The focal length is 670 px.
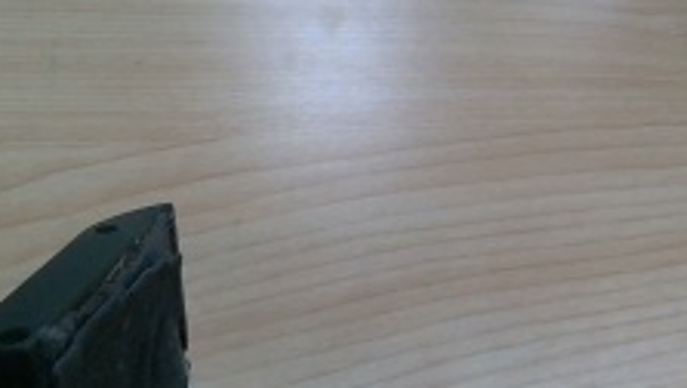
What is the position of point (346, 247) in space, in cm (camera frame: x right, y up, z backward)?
(0.1, -1.3, -16.4)

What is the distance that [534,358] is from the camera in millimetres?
148

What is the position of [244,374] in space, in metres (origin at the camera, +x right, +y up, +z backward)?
(-0.020, -0.037, -0.137)

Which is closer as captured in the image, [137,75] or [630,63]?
[137,75]

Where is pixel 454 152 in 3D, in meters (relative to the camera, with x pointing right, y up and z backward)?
(0.032, 0.012, -0.193)

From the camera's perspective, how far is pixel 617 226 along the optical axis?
180 mm

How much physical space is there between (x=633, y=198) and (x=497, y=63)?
0.223 feet

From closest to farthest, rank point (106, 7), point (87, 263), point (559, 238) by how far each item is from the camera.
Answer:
1. point (87, 263)
2. point (559, 238)
3. point (106, 7)

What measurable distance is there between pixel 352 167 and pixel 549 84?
8.4cm

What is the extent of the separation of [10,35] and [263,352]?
0.426 ft

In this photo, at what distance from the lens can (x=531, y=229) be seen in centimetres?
17.6

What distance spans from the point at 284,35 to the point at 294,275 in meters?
0.098

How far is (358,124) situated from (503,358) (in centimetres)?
8.2

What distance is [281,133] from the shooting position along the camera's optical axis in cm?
18.9

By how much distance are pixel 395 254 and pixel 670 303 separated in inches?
2.80

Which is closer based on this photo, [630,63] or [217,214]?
[217,214]

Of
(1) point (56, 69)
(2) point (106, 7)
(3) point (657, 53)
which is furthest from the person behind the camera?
(3) point (657, 53)

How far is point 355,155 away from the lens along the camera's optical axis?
0.187 meters

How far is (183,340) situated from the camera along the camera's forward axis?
98 mm

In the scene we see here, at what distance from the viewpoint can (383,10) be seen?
0.242 metres

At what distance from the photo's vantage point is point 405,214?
17.4 cm

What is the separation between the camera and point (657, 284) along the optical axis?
0.167 m
